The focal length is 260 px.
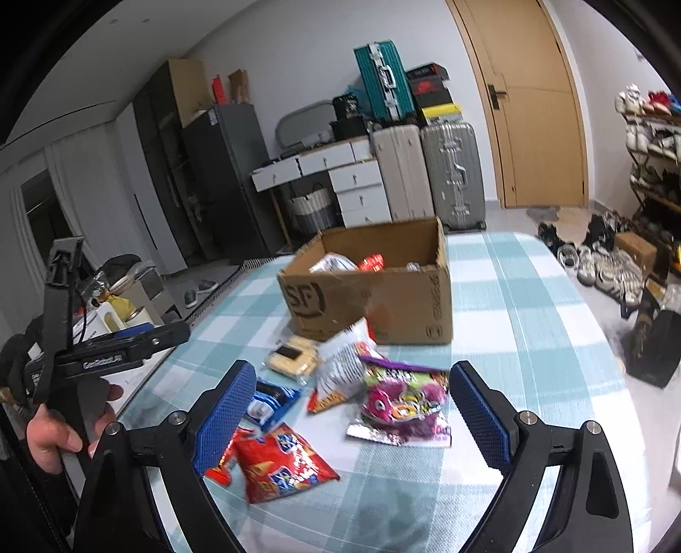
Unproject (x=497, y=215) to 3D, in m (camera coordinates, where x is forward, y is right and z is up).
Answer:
(2.049, 1.321, 0.729)

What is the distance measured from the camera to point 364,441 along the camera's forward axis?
23.6 centimetres

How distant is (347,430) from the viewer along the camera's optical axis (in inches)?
9.84

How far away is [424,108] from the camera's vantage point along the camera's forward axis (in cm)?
151.3

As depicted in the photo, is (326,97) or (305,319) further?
(326,97)

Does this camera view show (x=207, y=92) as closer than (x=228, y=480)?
No

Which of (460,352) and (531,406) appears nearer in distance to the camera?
(531,406)

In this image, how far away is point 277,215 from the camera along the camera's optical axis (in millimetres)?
2355

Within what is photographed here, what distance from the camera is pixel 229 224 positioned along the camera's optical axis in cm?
240.1

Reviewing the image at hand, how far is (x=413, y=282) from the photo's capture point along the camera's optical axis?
0.276 meters

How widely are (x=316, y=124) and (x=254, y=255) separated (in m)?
1.431

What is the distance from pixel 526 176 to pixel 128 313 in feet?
9.880

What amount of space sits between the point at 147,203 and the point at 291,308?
3.417m

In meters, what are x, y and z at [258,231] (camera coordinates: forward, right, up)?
(2.322, -0.894, 0.604)

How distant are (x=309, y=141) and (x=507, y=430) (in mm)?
2549

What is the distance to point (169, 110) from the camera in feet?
5.895

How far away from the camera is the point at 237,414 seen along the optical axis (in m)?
0.085

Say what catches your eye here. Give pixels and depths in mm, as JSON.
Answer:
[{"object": "silver-white bag", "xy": [340, 362], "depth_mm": 273}, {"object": "open cardboard box", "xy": [370, 293], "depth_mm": 302}, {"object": "red chips bag", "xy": [280, 463], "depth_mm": 186}, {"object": "purple candy bag", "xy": [404, 400], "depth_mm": 212}]
